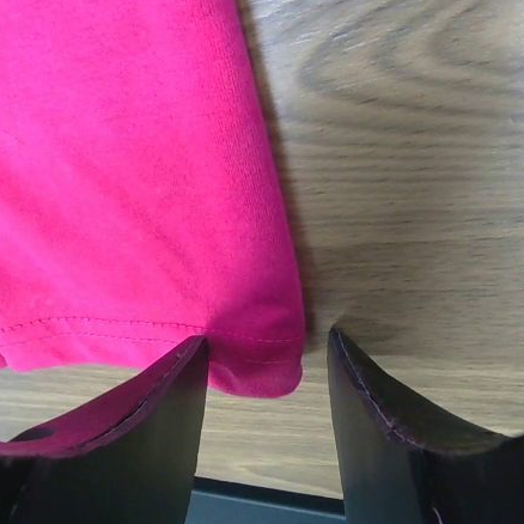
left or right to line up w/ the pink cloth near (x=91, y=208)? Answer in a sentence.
Aligning the TCP with the pink cloth near (x=91, y=208) requires a shift to the left.
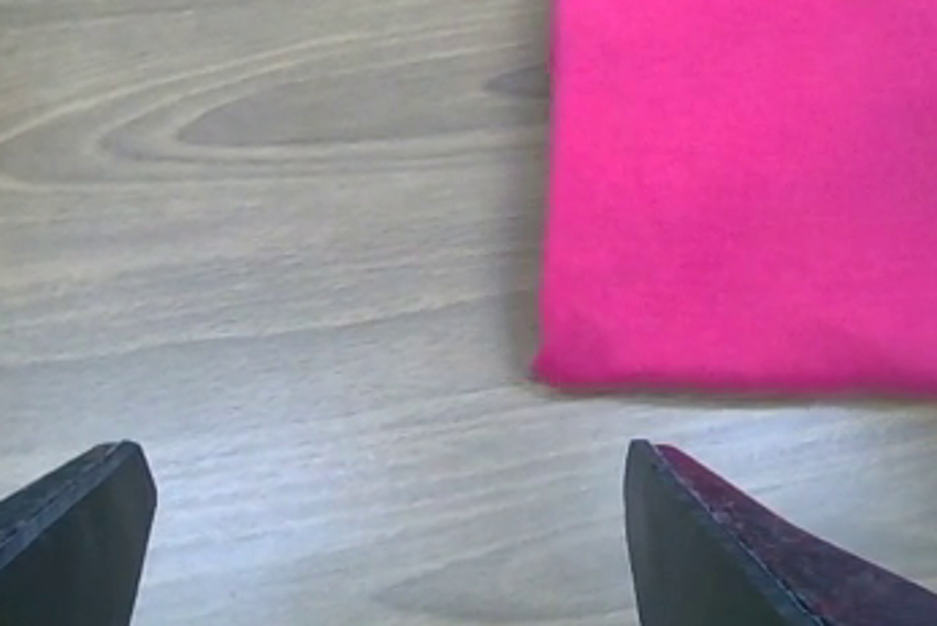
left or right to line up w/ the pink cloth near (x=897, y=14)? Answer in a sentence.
Aligning the TCP with the pink cloth near (x=897, y=14) requires a shift to the right.
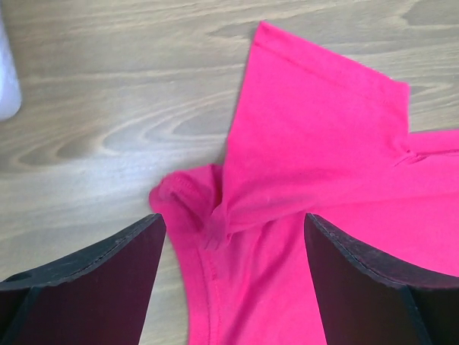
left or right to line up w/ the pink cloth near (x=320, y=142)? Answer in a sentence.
Aligning the TCP with the pink cloth near (x=320, y=142) requires a shift to the right.
